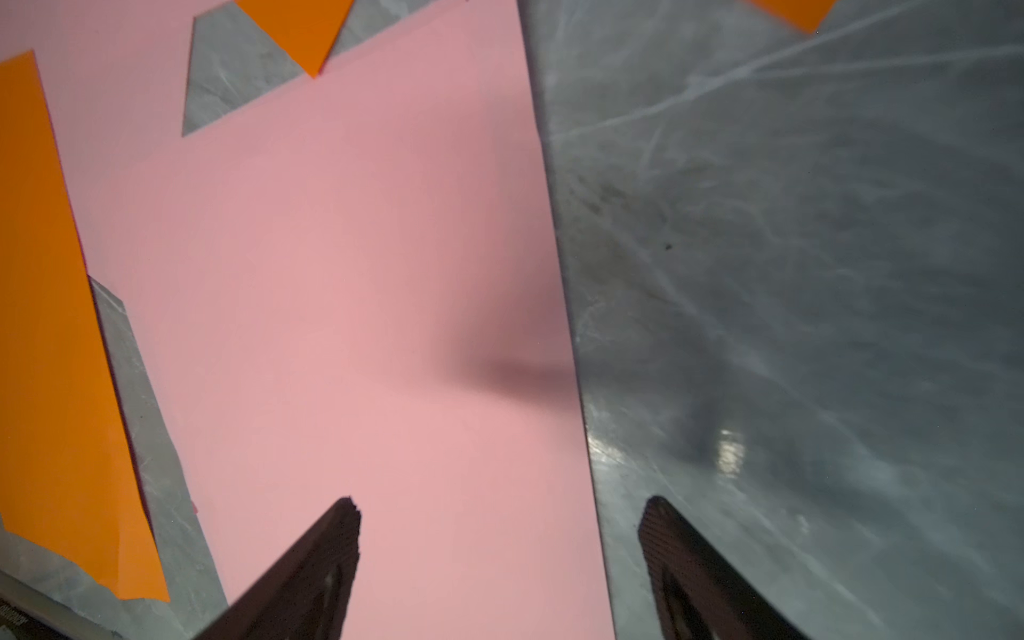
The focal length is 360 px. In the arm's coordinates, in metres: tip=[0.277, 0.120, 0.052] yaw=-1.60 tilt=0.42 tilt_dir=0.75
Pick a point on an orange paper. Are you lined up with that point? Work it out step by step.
Orange paper: at (300, 23)
Spot straight below the gripper: (533, 447)
Error right in the picture ~ -0.086 m
Error up in the picture ~ 0.139 m
Picture right, in the arm's axes = (cos(yaw), sin(yaw)) = (cos(-1.60), sin(-1.60)) = (-0.029, -1.000)
Picture up, in the arm's axes = (-sin(yaw), cos(yaw)) = (1.000, -0.029)
Move = error right * picture right + error up * picture up = -0.086 * (-0.029, -1.000) + 0.139 * (1.000, -0.029) = (0.141, 0.082) m
New position = tip + move = (0.277, 0.120) + (0.141, 0.082) = (0.418, 0.202) m
Length of the move = sqrt(0.141**2 + 0.082**2) = 0.163 m
Lined up (within 0.02 m)? 0.163 >= 0.02, so no
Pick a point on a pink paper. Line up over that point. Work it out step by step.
Pink paper: at (321, 249)
Spot straight below the gripper: (533, 447)
Error right in the picture ~ -0.086 m
Error up in the picture ~ 0.065 m
Picture right, in the arm's axes = (cos(yaw), sin(yaw)) = (cos(-1.60), sin(-1.60)) = (-0.029, -1.000)
Picture up, in the arm's axes = (-sin(yaw), cos(yaw)) = (1.000, -0.029)
Move = error right * picture right + error up * picture up = -0.086 * (-0.029, -1.000) + 0.065 * (1.000, -0.029) = (0.067, 0.084) m
New position = tip + move = (0.277, 0.120) + (0.067, 0.084) = (0.344, 0.204) m
Length of the move = sqrt(0.067**2 + 0.084**2) = 0.107 m
Already lined up (within 0.02 m)? 0.107 >= 0.02, so no
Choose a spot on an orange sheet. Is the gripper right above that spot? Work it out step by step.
Orange sheet: at (94, 508)
Spot straight below the gripper: (533, 447)
Error right in the picture ~ -0.295 m
Error up in the picture ~ -0.094 m
Picture right, in the arm's axes = (cos(yaw), sin(yaw)) = (cos(-1.60), sin(-1.60)) = (-0.029, -1.000)
Picture up, in the arm's axes = (-sin(yaw), cos(yaw)) = (1.000, -0.029)
Move = error right * picture right + error up * picture up = -0.295 * (-0.029, -1.000) + (-0.094) * (1.000, -0.029) = (-0.085, 0.298) m
New position = tip + move = (0.277, 0.120) + (-0.085, 0.298) = (0.192, 0.418) m
Length of the move = sqrt((-0.085)**2 + 0.298**2) = 0.310 m
Lined up (within 0.02 m)? 0.310 >= 0.02, so no
